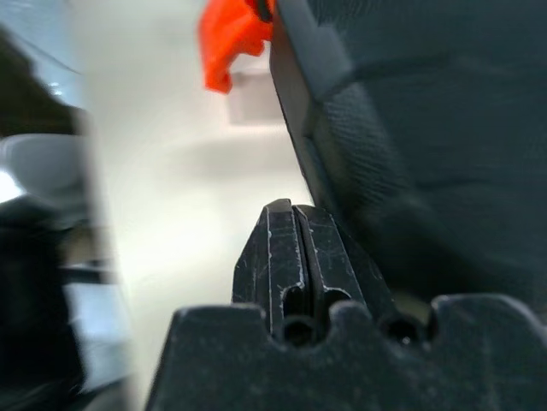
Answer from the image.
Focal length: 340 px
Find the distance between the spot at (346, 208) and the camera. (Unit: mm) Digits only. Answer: 81
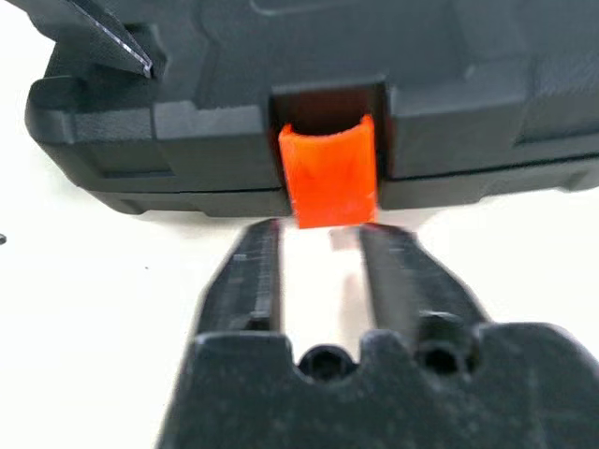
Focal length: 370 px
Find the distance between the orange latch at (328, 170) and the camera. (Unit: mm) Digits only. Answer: 117
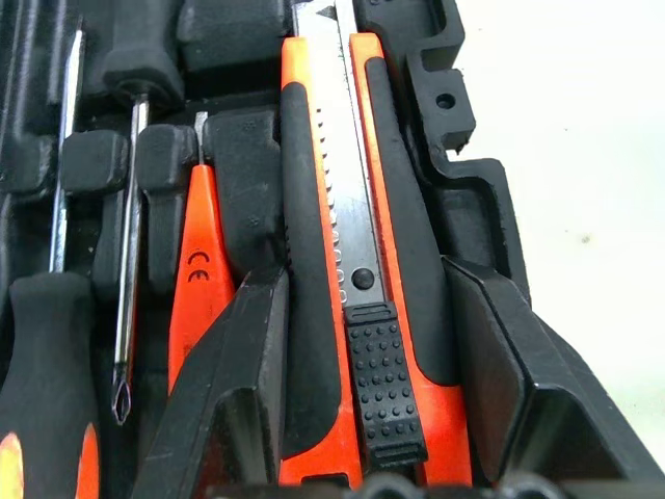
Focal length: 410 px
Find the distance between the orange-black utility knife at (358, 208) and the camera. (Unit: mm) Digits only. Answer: 105
